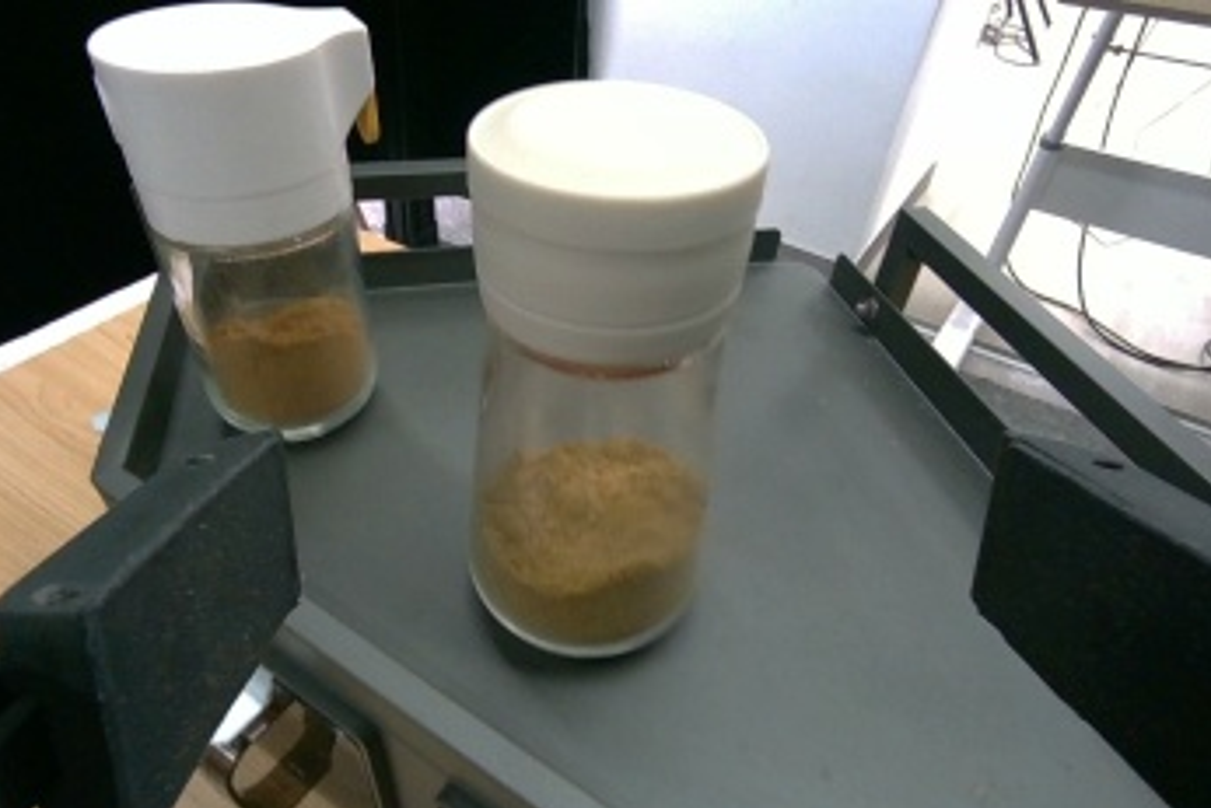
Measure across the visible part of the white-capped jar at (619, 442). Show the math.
Physical size ≈ 13.4 cm
Endpoints: (619, 82), (619, 652)
Apparent size = 652 - 82 = 570 px
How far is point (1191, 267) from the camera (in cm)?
197.1
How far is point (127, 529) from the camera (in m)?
0.071
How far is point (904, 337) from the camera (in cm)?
30.3
